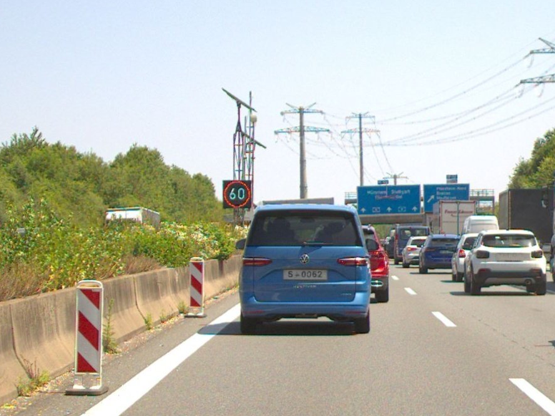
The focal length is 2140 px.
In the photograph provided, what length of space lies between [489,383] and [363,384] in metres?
1.20

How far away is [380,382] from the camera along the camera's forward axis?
68.4 ft

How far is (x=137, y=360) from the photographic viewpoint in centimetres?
2407

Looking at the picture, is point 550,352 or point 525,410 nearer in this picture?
point 525,410

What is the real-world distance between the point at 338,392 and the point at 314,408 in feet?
5.90

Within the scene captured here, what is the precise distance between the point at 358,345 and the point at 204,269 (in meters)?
15.4

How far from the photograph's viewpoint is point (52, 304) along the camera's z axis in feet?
70.1

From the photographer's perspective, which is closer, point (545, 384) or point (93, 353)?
point (545, 384)

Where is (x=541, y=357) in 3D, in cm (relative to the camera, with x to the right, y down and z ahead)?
(309, 175, 2494)

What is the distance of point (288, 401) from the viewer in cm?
1859

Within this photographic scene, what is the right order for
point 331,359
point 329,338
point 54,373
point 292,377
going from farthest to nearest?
point 329,338 > point 331,359 > point 292,377 > point 54,373

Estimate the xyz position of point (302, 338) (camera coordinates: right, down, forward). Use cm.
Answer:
(33, 174, 2853)

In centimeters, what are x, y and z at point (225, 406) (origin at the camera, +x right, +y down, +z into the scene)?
(-44, 166, 1804)

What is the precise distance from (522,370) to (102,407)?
6204mm

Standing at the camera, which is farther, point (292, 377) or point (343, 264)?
point (343, 264)

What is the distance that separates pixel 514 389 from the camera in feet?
64.7

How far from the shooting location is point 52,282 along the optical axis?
72.1 feet

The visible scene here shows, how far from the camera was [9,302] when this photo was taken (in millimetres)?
19921

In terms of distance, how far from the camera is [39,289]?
21321 mm

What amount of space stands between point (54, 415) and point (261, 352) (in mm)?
8628

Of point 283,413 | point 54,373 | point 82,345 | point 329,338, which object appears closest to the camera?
point 283,413

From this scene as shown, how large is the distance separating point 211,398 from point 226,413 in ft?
4.76

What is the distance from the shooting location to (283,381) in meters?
20.9
